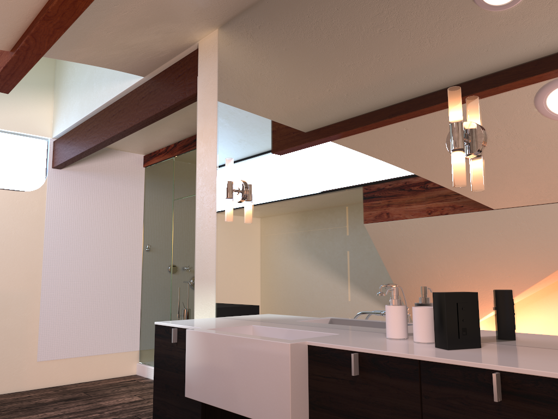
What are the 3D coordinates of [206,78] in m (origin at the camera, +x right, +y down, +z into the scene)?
(-0.43, -0.90, 2.90)

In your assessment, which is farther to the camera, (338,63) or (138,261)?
(138,261)

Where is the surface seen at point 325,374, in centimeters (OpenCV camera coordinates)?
(15, 46, 153)

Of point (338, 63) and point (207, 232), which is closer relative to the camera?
point (338, 63)

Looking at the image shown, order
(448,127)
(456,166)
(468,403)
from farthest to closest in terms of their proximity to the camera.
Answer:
(448,127) → (456,166) → (468,403)

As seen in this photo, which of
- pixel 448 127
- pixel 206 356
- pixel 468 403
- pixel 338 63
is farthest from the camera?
pixel 338 63

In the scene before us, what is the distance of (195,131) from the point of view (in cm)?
484

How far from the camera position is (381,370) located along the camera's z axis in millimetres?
1374

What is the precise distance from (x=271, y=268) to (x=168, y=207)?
3148mm

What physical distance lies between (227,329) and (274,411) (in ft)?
1.81

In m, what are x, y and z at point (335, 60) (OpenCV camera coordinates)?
(0.25, -0.74, 2.12)

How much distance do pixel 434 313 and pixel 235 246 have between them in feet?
4.22

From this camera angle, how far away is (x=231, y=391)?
175 cm

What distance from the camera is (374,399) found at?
4.56ft

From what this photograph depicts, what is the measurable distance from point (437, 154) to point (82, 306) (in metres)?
4.40

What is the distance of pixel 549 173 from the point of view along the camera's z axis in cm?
142

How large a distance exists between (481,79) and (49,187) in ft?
14.8

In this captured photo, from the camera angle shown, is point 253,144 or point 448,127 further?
point 253,144

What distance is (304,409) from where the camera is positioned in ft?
5.14

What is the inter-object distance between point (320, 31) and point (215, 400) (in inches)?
65.0

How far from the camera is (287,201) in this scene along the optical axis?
2.24 metres

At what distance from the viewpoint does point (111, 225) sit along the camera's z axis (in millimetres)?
5343

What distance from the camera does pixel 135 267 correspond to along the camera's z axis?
5494mm
